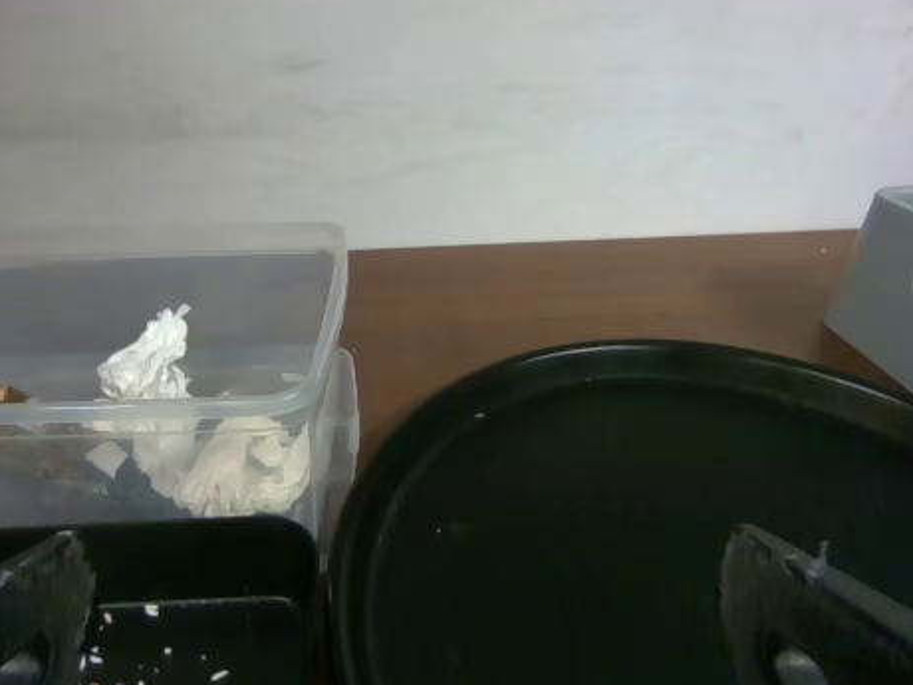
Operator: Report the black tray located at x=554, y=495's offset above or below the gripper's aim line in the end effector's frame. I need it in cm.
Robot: down: 15.1 cm
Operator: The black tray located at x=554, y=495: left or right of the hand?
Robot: right
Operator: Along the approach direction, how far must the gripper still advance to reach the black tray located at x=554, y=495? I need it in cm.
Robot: 19.4 cm
